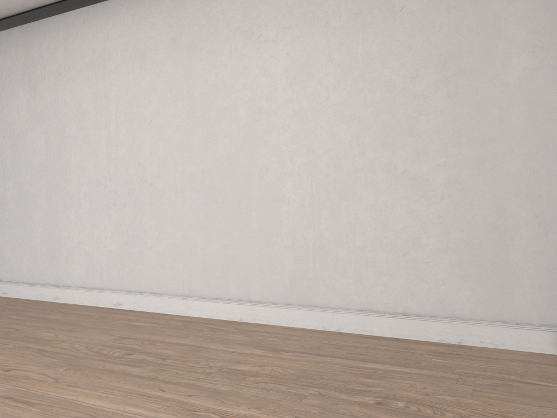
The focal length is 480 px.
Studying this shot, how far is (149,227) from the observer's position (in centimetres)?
365

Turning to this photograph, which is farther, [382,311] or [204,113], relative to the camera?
[204,113]

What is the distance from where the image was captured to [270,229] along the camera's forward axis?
318cm

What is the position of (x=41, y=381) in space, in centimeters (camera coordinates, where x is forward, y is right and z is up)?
(209, -103, -73)

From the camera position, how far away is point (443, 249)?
269 centimetres

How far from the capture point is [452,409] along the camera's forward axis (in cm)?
174

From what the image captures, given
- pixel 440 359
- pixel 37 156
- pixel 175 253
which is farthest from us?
pixel 37 156

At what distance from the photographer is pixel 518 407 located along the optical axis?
176cm

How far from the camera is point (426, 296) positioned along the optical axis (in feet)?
8.96

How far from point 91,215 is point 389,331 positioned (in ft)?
8.33

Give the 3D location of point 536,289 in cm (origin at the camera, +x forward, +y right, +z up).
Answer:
(248, 133, -39)

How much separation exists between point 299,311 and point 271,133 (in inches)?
46.0

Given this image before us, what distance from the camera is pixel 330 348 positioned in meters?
2.58

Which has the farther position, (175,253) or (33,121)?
(33,121)

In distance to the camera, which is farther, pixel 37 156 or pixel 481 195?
pixel 37 156

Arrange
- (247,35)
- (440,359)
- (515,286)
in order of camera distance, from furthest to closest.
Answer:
(247,35) > (515,286) > (440,359)

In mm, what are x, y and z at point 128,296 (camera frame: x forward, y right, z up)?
(3714, -1158, -640)

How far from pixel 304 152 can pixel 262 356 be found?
4.27 ft

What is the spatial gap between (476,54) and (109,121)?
2.72 meters

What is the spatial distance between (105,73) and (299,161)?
74.1 inches

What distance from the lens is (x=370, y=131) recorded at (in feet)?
9.45

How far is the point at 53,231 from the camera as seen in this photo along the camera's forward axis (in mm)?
4136

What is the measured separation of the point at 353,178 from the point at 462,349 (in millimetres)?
1125
